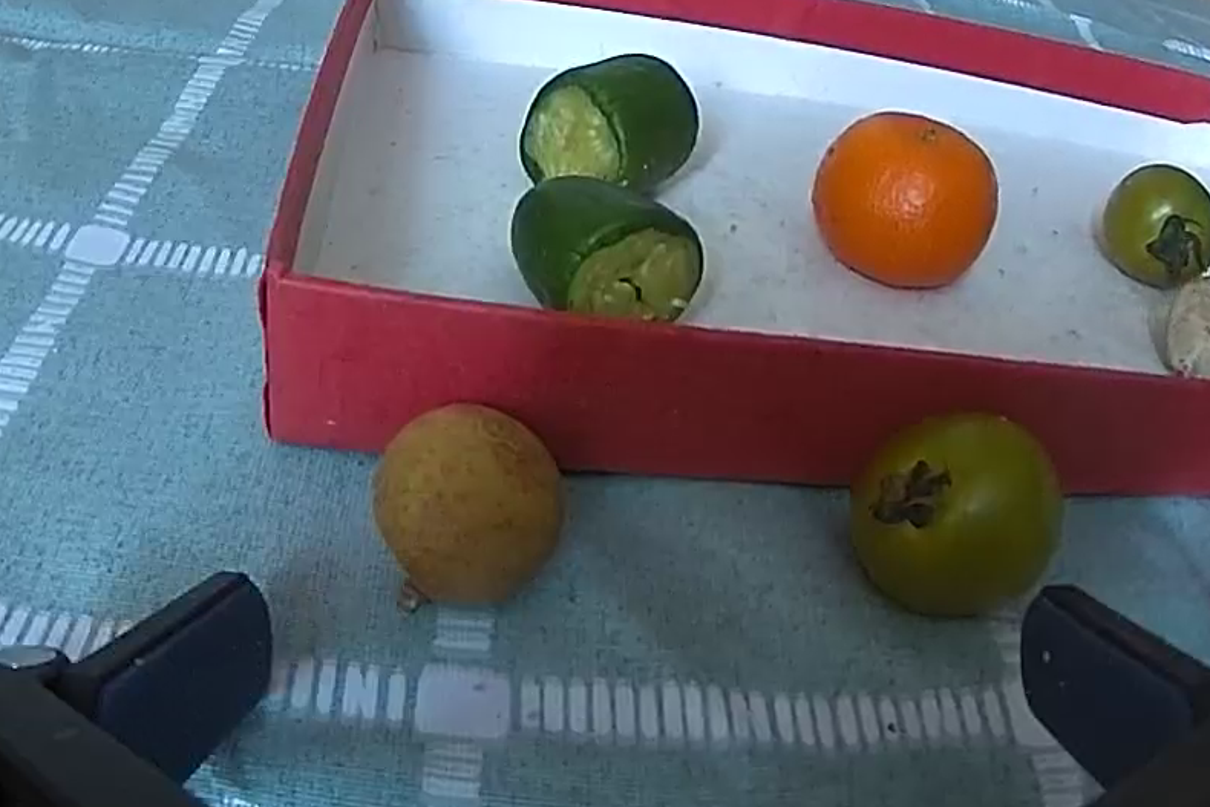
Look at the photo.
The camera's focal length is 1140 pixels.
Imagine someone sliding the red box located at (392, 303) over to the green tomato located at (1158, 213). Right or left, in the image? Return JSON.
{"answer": "right"}

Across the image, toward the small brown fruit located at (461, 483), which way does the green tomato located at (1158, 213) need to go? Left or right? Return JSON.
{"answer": "left"}

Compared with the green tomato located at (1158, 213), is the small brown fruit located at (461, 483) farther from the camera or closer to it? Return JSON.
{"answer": "closer"}

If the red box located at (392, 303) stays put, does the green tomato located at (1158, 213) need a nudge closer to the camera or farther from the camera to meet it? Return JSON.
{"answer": "closer"}

